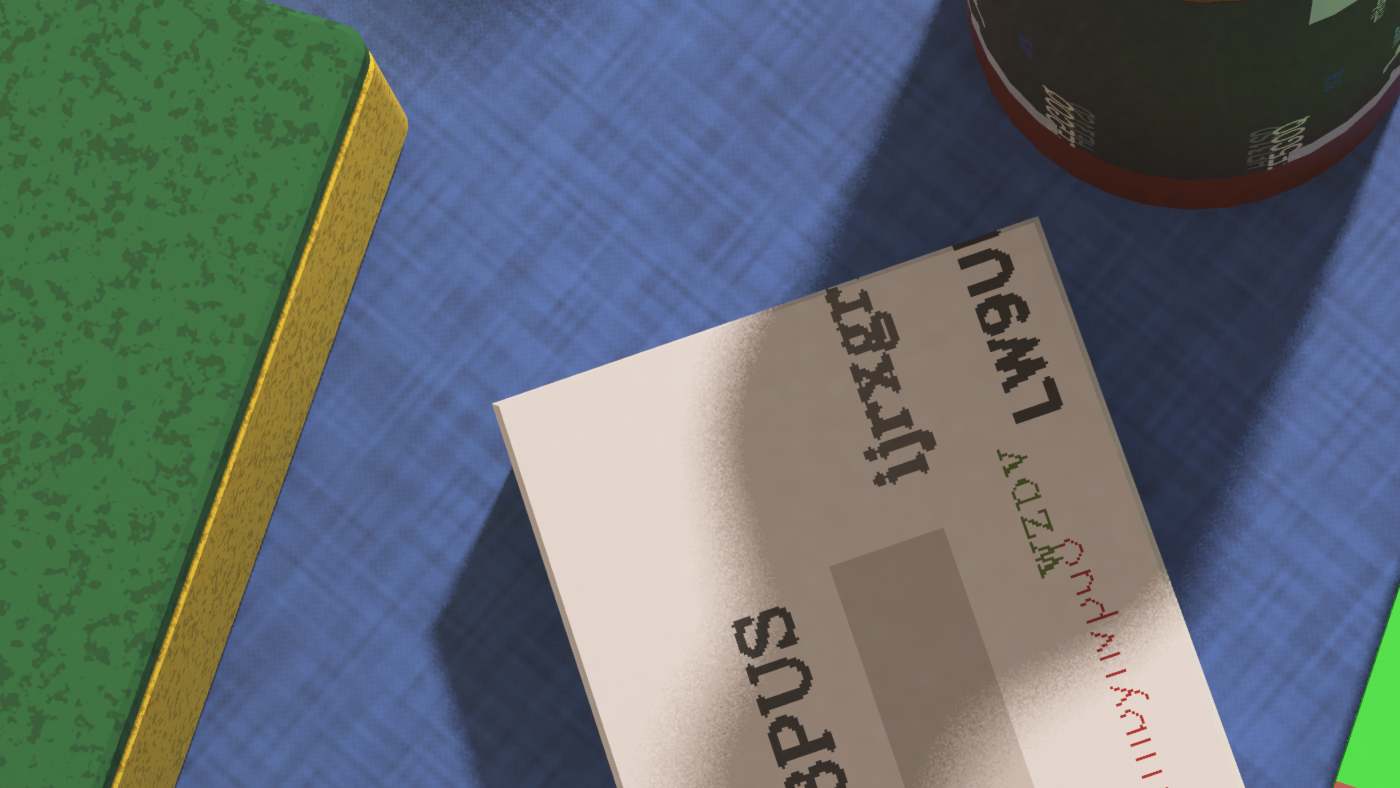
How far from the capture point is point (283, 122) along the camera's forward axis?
533 millimetres

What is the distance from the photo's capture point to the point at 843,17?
0.568m

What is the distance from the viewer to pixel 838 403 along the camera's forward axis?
0.527 meters

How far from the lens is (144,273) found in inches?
20.87

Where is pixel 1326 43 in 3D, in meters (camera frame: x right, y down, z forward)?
(0.072, -0.040, 0.496)

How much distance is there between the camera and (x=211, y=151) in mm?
533

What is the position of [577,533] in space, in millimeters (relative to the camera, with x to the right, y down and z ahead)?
(-15, 17, 527)

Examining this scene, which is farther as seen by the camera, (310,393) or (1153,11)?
(310,393)

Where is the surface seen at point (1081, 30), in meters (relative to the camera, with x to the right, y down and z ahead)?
(0.044, -0.042, 0.495)

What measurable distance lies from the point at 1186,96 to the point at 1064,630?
0.066 m

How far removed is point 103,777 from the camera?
20.38 inches

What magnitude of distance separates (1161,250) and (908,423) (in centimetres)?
5.1

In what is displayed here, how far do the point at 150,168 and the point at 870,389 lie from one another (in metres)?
0.093

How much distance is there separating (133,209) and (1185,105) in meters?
0.130

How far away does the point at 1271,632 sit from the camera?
0.545 metres

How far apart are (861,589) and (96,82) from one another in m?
0.115

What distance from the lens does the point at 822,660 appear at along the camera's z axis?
521 mm

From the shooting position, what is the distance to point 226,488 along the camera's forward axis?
1.746 feet

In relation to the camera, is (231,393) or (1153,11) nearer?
(1153,11)
